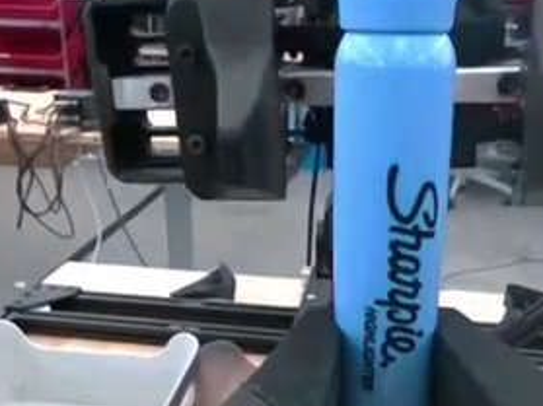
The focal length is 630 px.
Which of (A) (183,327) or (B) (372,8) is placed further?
(A) (183,327)

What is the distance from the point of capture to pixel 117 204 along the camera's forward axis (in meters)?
3.255

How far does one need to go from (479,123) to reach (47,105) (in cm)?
213.7

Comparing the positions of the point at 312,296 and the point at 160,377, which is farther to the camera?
the point at 312,296

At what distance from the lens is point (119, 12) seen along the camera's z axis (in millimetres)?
190

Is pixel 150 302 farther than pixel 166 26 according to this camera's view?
Yes

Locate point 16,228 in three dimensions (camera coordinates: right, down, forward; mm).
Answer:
(-1285, 134, 3326)

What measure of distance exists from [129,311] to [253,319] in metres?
0.143

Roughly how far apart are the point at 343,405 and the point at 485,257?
3.066 metres

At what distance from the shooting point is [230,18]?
166 millimetres

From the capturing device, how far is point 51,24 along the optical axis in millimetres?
4361

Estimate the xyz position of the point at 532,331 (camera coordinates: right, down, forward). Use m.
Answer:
(0.257, 0.126, 0.592)

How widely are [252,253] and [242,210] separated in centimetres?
56.2

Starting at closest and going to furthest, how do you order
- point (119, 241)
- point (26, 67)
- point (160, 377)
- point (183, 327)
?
point (160, 377)
point (183, 327)
point (119, 241)
point (26, 67)

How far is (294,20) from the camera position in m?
0.189

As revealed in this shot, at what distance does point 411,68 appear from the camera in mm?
79

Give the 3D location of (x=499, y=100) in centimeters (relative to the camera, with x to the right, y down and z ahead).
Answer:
(6.6, -3.0, 17.8)

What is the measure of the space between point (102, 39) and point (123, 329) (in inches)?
20.63

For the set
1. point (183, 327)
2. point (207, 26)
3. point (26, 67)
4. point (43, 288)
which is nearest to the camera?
point (207, 26)

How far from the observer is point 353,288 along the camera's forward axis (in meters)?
0.088

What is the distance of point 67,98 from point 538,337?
178.1cm

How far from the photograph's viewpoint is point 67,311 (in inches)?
27.87

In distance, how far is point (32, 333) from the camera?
0.693 metres
